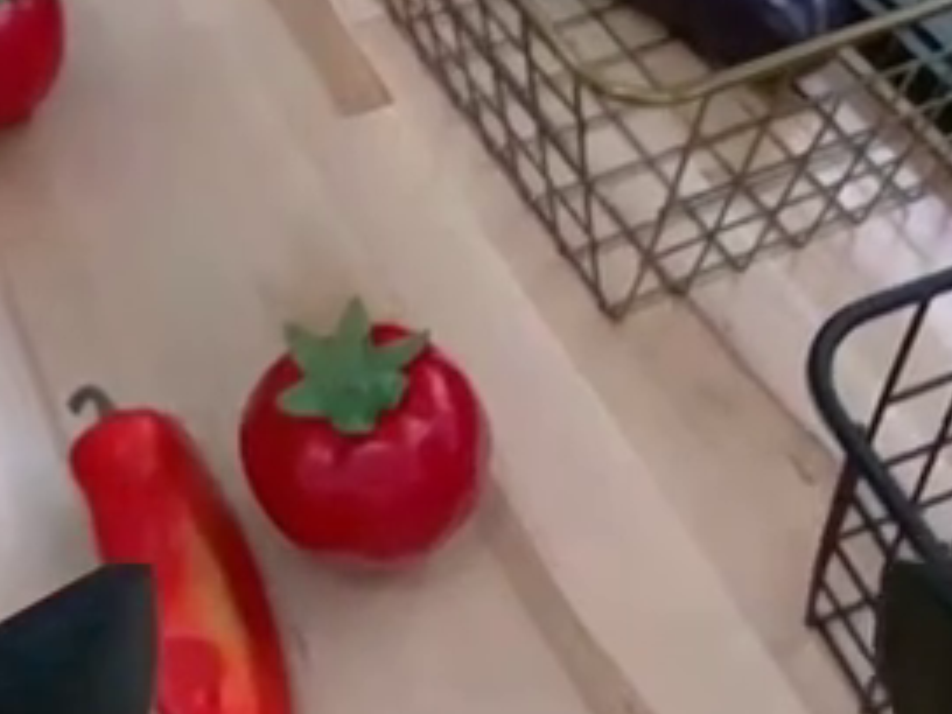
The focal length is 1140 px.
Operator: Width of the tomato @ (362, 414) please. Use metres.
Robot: 0.065
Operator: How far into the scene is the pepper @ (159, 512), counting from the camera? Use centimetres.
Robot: 31.6
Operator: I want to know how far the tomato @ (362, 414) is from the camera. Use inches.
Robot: 11.7
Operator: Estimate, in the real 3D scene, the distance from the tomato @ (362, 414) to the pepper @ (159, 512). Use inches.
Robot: 2.6
